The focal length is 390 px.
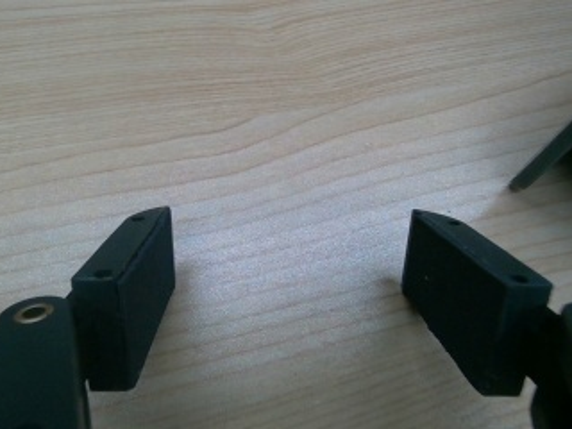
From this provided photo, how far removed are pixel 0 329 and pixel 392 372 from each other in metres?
0.086

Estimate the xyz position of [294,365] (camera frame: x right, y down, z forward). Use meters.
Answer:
(0.002, 0.038, 0.098)

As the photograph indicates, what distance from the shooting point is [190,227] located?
115 millimetres

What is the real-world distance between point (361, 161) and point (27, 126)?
117 millimetres

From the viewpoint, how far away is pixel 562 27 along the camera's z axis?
0.175m

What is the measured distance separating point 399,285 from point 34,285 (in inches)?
4.02

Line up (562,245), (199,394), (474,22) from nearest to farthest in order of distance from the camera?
(199,394)
(562,245)
(474,22)

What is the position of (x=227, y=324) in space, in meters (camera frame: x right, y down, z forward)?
(-0.016, 0.029, 0.102)

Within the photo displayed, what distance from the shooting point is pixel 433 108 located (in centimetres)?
14.6

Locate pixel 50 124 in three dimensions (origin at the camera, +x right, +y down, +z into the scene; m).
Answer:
(-0.083, -0.032, 0.130)

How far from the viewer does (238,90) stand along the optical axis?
14.4 centimetres

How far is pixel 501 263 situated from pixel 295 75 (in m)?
0.108

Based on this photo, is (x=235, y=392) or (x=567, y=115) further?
(x=567, y=115)

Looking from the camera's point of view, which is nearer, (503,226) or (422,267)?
(422,267)

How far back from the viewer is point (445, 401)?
3.84 inches

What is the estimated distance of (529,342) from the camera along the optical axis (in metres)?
0.065

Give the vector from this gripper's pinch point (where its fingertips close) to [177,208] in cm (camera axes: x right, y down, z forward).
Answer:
(-3.3, -0.9, 0.4)

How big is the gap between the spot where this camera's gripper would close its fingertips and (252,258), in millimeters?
11

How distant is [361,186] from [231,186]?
0.137 feet

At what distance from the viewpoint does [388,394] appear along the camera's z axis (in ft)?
0.319

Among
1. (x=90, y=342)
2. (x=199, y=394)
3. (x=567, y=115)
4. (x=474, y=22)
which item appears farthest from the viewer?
(x=474, y=22)

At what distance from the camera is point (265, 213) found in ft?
0.390

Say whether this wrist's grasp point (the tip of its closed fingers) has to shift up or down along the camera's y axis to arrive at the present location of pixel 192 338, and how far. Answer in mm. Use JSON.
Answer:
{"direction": "down", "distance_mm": 25}

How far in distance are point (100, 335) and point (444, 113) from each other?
13.3cm

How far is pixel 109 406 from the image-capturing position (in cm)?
9.0

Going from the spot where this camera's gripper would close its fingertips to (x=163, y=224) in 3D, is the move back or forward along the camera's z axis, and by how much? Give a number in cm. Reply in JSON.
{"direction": "back", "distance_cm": 2.9}

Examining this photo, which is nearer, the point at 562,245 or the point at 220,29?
the point at 562,245
